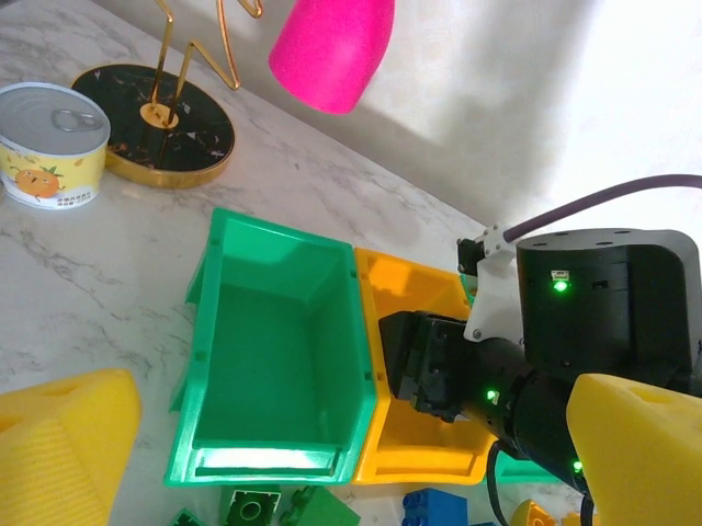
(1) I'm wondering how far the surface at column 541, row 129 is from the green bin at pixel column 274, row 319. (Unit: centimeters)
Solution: 43.1
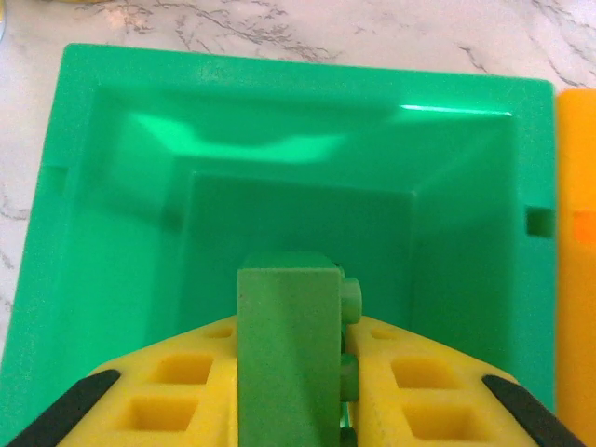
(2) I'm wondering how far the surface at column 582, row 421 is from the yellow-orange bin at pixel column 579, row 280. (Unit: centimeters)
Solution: 2.8
